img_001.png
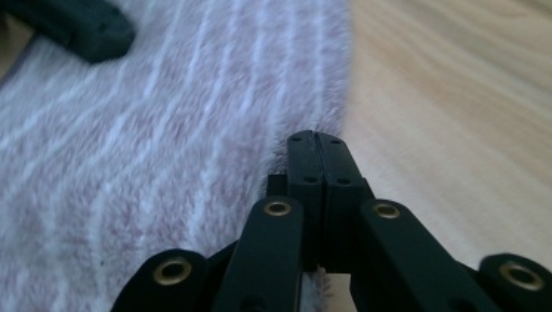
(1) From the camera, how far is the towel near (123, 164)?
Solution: 3.9 inches
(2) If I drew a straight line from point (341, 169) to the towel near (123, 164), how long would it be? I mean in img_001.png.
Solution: 2.6 inches
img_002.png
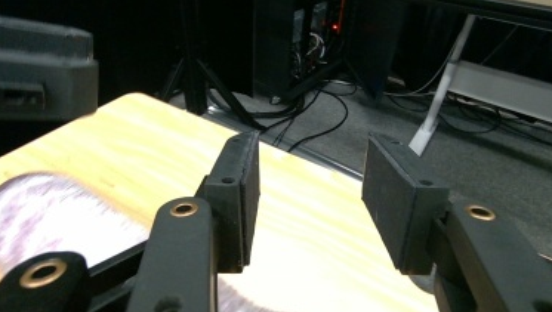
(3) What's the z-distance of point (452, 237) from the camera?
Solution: 2.6 inches
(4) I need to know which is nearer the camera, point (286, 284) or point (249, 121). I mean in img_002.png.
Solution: point (286, 284)
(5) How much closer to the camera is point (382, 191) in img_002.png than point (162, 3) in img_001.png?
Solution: 2.5 inches
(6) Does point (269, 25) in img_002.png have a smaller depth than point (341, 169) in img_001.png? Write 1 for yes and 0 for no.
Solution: 0
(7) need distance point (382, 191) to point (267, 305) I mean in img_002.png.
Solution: 9.9 inches
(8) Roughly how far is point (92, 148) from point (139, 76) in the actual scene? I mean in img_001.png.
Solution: 1.4 inches
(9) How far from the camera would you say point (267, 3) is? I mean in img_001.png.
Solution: 6.4 inches
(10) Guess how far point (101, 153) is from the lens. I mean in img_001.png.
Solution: 4.0 inches
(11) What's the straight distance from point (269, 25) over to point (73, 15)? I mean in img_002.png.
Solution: 30.0 inches
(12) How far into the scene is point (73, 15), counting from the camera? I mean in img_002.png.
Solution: 42.3 inches
